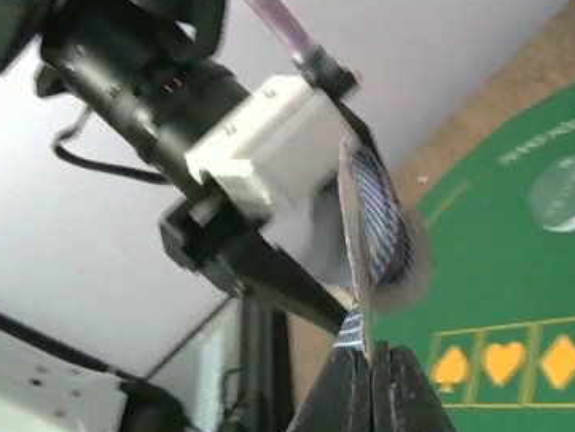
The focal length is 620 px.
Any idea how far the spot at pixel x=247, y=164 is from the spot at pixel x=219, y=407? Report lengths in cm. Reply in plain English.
Between the spot at pixel x=247, y=164 and the spot at pixel x=219, y=407, the distance is 54cm.
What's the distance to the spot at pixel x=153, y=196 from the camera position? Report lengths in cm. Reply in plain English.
From the viewpoint of this photo, the spot at pixel x=153, y=196 is 76cm away.
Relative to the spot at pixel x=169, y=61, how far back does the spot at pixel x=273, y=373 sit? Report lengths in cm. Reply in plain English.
Along the optical axis, the spot at pixel x=273, y=373 lies beyond the spot at pixel x=169, y=61 by 35cm.
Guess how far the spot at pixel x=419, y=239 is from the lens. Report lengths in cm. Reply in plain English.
From where the picture was taken, the spot at pixel x=419, y=239 is about 25cm away.
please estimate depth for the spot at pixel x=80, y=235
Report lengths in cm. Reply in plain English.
The spot at pixel x=80, y=235 lies at roughly 79cm from the camera.
